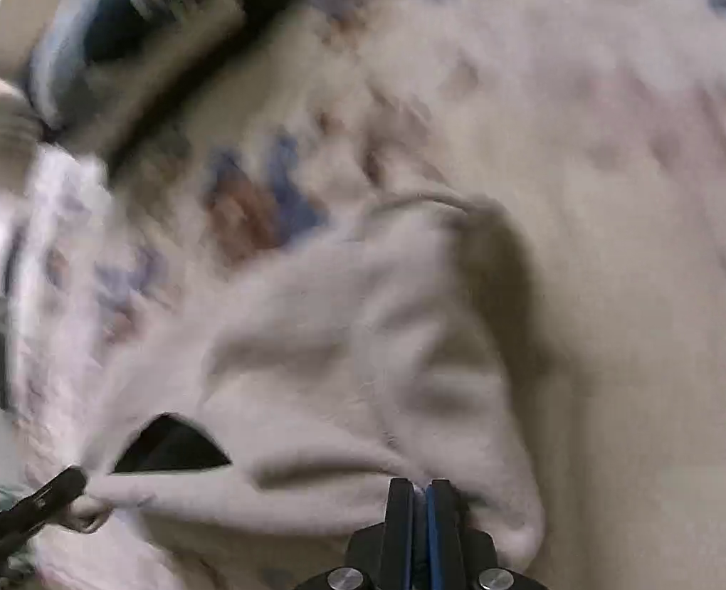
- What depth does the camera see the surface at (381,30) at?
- Approx. 26.8 cm.
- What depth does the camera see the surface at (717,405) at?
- Approx. 12.2 cm.
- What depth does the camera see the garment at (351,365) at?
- Approx. 14.2 cm.
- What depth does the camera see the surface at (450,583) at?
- Approx. 6.6 cm.
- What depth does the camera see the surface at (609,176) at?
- Approx. 16.6 cm.
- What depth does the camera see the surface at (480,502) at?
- Approx. 11.1 cm.
